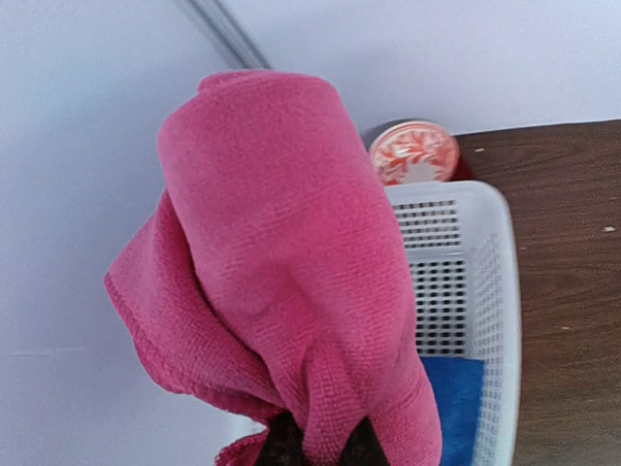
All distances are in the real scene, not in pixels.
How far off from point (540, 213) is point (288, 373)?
1.332 feet

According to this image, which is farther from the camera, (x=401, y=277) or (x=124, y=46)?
(x=124, y=46)

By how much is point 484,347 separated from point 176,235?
30.3cm

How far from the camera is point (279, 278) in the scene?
6.9cm

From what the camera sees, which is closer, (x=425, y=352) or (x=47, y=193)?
(x=47, y=193)

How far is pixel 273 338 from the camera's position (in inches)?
2.67

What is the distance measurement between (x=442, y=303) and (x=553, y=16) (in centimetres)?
36.5

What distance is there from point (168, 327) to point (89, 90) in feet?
0.725

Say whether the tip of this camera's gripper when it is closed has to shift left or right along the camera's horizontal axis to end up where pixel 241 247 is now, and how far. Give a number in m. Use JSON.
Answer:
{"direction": "left", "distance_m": 0.017}

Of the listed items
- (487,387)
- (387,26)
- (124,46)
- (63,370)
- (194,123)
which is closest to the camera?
(194,123)

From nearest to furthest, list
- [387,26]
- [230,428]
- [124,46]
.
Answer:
[124,46]
[230,428]
[387,26]

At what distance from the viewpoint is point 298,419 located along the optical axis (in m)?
0.066

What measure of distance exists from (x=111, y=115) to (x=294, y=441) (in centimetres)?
25.1

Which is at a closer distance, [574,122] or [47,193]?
[47,193]

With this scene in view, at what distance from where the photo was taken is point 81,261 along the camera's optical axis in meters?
0.179

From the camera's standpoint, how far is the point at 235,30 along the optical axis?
31.6 centimetres

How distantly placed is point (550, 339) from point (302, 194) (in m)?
0.362

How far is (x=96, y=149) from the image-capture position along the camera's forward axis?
193 millimetres

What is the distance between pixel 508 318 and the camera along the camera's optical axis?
0.776 feet

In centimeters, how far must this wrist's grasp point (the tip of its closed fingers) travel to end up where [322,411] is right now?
3.6

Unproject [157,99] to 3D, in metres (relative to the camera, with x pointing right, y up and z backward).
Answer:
(-0.143, 0.128, -0.248)

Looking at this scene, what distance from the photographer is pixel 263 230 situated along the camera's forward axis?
67 mm

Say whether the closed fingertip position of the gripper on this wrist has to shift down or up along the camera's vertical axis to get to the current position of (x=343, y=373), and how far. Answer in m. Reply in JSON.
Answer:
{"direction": "up", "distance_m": 0.025}

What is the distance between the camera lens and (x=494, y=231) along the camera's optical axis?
0.939ft

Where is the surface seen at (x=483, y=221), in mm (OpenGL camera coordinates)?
(175, 22, -316)

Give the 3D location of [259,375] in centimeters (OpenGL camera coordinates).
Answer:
(-1.4, -3.0, -7.0)

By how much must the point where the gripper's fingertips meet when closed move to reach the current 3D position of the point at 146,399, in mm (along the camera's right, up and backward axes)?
(-134, -67, -115)
